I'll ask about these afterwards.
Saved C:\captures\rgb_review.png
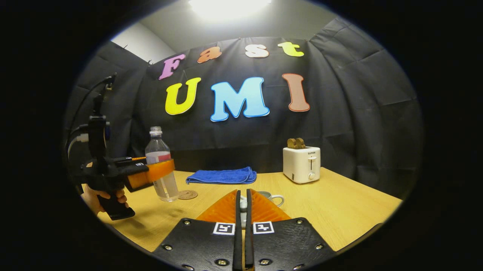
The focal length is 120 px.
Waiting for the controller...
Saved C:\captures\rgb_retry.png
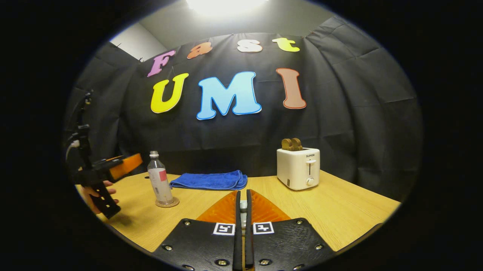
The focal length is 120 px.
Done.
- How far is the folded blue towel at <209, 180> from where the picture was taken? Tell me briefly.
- Roughly 51.2 cm.
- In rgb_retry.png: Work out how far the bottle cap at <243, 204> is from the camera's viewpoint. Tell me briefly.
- Looks like 10.2 cm.
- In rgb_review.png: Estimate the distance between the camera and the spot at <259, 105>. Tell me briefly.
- Estimated at 69.7 cm.
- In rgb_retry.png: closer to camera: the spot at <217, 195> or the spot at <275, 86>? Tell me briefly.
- The spot at <217, 195> is nearer the lens.
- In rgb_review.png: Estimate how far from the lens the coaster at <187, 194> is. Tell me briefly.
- The coaster at <187, 194> sits about 38.7 cm away.
